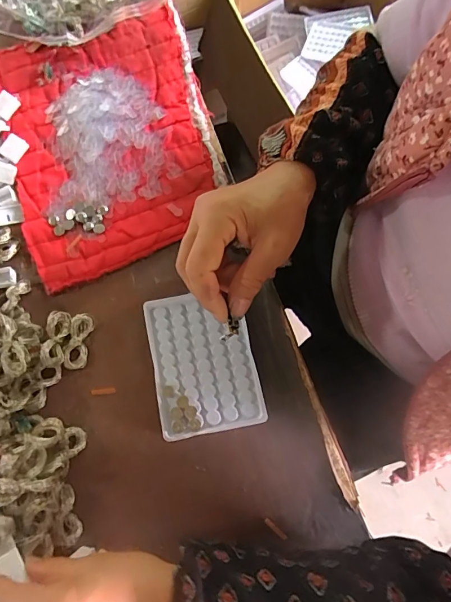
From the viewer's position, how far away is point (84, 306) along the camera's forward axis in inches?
15.75

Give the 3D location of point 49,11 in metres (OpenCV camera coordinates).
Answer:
(-0.200, -0.329, 0.452)

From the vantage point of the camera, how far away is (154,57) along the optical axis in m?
0.464

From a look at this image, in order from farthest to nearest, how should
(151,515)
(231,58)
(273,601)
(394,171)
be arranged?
(231,58) → (151,515) → (394,171) → (273,601)

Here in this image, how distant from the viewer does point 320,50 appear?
0.795 m

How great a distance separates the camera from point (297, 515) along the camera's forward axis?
0.355 metres

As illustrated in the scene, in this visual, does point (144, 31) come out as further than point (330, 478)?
Yes

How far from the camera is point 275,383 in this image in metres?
0.380

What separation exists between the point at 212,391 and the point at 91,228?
0.205m

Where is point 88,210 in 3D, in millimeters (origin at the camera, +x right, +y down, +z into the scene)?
(-141, -93, 414)

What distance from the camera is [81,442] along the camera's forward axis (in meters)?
0.367

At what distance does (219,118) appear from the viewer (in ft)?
4.018

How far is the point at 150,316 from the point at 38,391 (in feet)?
0.400

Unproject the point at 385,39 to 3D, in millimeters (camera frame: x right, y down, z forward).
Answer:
(136, -223, 347)

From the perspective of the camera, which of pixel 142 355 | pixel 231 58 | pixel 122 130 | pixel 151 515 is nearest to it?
pixel 151 515

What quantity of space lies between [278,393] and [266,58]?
29.86 inches

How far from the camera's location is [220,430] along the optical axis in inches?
14.40

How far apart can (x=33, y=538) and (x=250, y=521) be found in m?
0.175

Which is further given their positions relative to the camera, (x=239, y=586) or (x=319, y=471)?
(x=319, y=471)

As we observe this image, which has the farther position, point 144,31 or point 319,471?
point 144,31

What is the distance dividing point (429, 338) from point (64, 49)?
486 millimetres

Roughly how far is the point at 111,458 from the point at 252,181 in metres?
0.268

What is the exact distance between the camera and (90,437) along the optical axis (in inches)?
14.58
